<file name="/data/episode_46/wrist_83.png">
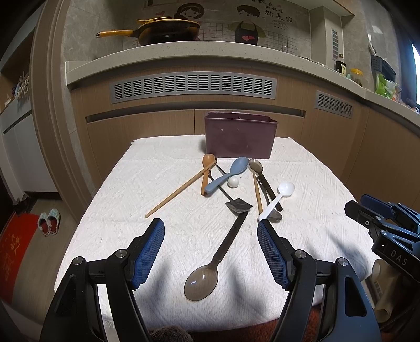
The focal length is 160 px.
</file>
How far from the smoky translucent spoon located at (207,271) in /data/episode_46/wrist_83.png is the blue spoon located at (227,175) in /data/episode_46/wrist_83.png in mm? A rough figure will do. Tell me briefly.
Looks like 203 millimeters.
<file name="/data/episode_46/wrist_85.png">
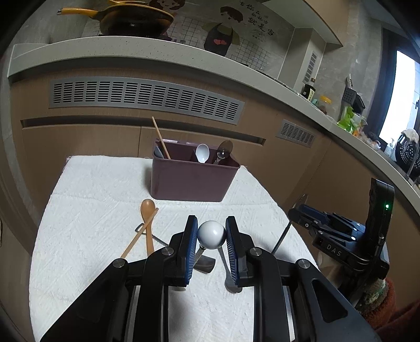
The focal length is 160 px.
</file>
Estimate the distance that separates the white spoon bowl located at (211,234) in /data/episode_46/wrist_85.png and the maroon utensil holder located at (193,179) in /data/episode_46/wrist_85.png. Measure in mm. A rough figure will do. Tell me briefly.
Close to 227 millimeters.
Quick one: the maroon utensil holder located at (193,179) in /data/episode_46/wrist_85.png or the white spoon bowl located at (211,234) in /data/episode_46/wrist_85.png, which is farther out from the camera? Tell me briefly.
Looks like the maroon utensil holder.
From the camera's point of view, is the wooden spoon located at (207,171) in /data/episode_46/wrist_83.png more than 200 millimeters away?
Yes
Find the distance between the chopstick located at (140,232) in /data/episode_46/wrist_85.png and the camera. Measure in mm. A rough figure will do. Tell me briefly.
Looks like 260 millimeters.
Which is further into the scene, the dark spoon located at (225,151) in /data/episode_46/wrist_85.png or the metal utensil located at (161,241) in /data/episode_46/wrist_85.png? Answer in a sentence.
I think the dark spoon.
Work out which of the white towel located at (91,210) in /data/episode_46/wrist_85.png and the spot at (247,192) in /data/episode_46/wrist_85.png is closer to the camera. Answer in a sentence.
The white towel located at (91,210) in /data/episode_46/wrist_85.png is the nearer one.
